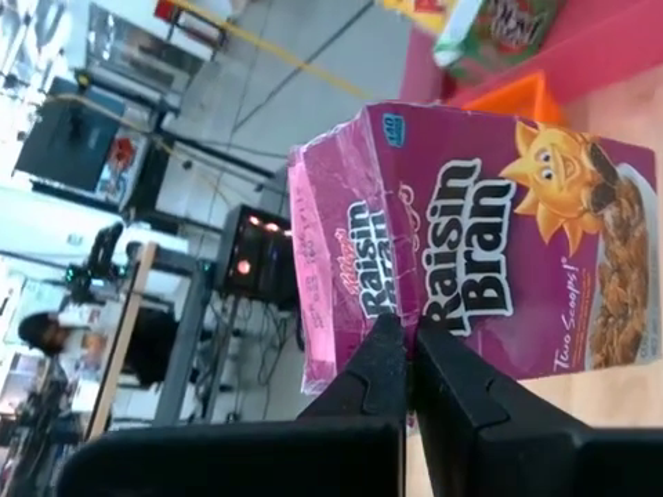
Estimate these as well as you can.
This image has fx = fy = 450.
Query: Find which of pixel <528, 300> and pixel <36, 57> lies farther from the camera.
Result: Pixel <36, 57>.
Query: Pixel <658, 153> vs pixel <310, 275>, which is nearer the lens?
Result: Pixel <310, 275>.
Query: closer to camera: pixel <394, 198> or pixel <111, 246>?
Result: Pixel <394, 198>.
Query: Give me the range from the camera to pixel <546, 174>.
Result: 12.0 centimeters.
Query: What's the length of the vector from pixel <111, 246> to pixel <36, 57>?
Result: 322.2 centimeters.
